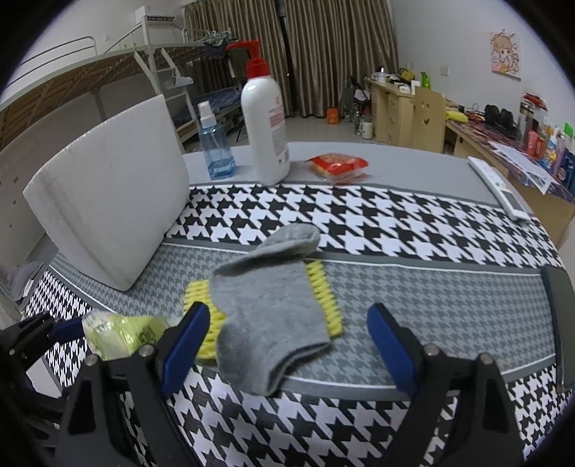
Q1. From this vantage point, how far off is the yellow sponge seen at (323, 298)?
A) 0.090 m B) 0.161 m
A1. B)

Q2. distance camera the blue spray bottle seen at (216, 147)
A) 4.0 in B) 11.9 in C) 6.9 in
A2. B)

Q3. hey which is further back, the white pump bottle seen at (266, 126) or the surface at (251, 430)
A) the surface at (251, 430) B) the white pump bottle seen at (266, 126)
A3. B)

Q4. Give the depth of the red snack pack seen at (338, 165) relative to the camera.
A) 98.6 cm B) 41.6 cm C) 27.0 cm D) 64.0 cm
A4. C)

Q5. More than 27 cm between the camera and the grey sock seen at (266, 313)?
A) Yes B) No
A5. B)

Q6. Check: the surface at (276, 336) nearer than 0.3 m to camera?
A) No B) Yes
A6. B)

